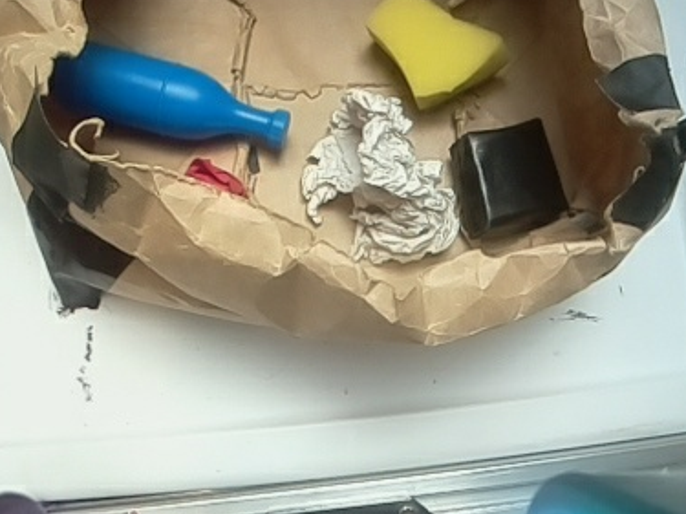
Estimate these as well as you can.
Question: Find the black box. Give the pixel, then the depth in millimeters. Answer NOT_FOUND if you can't see it.
Answer: (505, 178), 281 mm

